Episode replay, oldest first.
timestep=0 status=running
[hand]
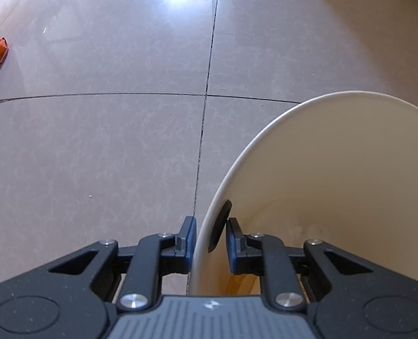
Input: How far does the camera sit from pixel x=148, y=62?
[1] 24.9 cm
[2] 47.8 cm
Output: 2
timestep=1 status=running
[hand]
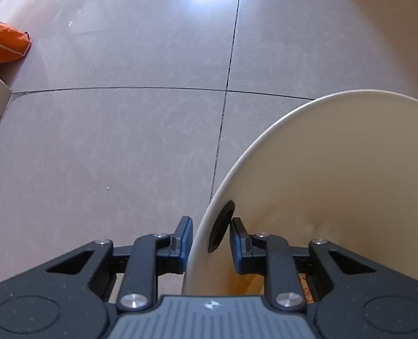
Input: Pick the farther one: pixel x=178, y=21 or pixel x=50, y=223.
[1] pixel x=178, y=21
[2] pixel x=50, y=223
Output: 1
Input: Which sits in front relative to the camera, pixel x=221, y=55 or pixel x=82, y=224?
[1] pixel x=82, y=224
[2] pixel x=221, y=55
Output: 1
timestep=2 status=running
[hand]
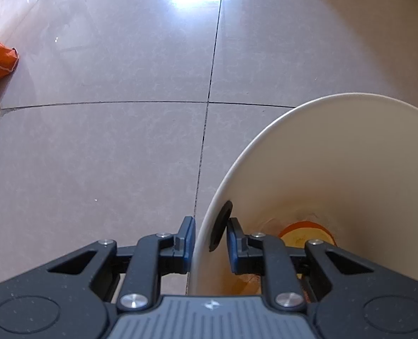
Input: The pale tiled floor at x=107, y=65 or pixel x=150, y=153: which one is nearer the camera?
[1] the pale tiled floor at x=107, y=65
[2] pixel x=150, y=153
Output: 2
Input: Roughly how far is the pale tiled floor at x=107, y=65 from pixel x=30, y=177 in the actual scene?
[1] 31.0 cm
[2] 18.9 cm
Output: 1
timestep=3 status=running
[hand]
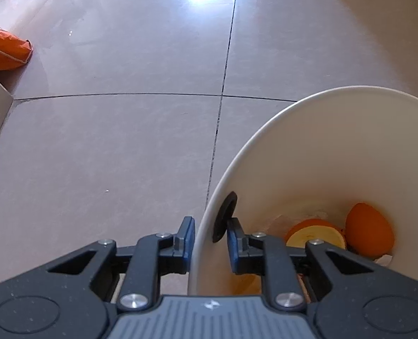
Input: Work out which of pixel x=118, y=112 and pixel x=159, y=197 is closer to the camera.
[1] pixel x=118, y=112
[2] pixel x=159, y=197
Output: 2
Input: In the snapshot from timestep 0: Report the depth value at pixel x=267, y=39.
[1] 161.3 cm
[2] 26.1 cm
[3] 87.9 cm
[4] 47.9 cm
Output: 4
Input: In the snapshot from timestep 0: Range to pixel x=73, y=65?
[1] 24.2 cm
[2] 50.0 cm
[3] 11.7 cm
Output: 2
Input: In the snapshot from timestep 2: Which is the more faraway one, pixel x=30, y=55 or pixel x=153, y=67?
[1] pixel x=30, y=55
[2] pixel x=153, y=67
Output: 1
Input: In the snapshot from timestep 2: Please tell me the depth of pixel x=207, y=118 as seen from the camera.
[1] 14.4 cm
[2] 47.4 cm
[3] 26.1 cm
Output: 2
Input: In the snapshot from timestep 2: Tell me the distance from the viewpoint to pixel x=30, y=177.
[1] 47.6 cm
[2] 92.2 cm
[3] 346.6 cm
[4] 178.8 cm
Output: 1
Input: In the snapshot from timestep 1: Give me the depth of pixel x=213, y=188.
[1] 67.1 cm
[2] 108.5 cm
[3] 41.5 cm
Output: 3
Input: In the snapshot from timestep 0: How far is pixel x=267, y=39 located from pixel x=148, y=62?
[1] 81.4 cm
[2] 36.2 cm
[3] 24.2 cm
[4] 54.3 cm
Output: 3
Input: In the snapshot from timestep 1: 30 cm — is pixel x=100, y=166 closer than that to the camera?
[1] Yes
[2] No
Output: 2
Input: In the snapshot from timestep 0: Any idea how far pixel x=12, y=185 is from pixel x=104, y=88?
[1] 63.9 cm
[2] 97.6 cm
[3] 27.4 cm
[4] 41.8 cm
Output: 3
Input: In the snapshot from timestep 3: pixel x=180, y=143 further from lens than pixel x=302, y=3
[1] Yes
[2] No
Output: 2
